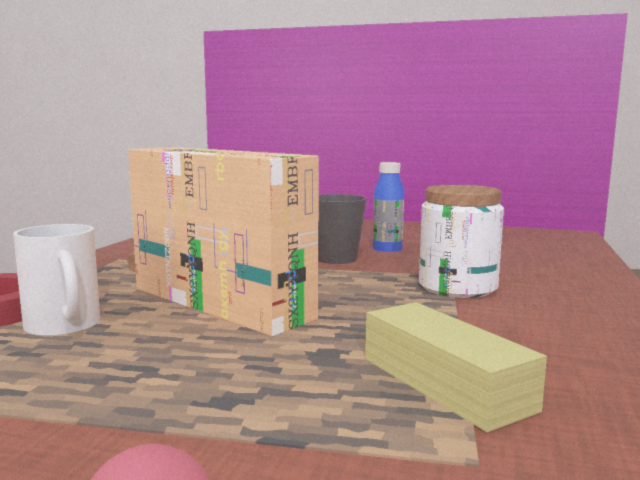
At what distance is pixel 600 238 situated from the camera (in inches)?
37.87

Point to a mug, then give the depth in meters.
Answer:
(50, 279), 0.510 meters

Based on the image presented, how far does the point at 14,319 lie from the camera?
0.548m

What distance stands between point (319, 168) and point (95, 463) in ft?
2.849

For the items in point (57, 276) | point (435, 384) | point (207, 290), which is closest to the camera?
point (435, 384)

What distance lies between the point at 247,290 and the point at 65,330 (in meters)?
0.167

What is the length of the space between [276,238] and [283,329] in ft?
0.281

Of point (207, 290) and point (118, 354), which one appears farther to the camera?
point (207, 290)

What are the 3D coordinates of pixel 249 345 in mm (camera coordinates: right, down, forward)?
(-60, 90, 498)

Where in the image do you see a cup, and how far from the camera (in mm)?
[339,227], 767 mm

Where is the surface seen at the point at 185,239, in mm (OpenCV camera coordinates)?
(-135, -1, 582)

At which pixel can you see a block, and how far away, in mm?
(457, 364), 378 mm

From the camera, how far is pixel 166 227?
1.973 ft

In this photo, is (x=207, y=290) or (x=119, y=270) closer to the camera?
(x=207, y=290)

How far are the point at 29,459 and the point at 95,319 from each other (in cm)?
22.4

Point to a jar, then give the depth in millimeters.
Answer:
[461, 240], 615 millimeters

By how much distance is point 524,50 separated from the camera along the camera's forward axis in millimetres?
1000

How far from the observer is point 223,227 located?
0.540 meters

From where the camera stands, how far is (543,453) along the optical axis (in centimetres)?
34.2

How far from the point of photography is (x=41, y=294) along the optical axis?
0.512m

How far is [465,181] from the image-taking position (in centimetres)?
107.1
